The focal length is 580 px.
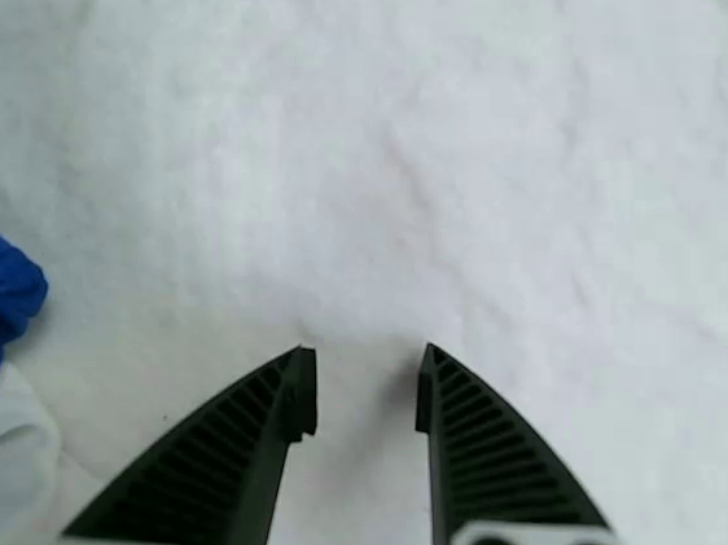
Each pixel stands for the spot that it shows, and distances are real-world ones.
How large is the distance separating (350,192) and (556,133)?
0.144 feet

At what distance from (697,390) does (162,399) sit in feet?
0.38

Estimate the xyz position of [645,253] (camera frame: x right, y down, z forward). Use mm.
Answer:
(57, -4, 121)

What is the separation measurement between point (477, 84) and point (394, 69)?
0.69 inches

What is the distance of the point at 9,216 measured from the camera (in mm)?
138

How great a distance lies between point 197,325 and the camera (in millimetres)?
133

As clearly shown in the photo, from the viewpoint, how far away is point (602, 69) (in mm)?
121

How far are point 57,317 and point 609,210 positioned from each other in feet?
0.41

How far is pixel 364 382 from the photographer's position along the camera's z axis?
0.13 metres

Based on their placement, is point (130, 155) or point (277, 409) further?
point (130, 155)

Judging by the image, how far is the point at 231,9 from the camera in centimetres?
12.9

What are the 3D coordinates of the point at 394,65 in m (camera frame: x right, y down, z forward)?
(0.006, -0.044, 0.125)

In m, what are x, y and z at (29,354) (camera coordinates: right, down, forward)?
(-0.081, 0.020, 0.139)

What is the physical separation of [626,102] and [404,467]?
0.292ft

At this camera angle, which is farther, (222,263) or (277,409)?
(222,263)

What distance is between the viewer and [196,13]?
0.13 metres

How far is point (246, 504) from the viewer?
0.09m

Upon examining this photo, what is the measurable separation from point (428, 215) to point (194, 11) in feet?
0.23

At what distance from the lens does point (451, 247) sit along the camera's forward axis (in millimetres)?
126

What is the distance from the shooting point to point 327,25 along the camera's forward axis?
0.13 metres
